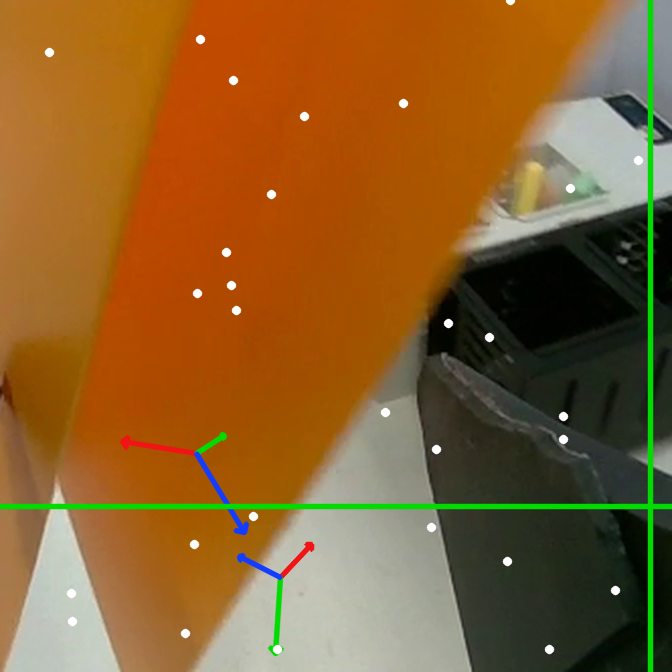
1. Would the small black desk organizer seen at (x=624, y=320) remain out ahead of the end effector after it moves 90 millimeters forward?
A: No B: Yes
B: Yes
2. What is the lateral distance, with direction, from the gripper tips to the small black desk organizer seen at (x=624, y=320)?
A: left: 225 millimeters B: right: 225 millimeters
B: right: 225 millimeters
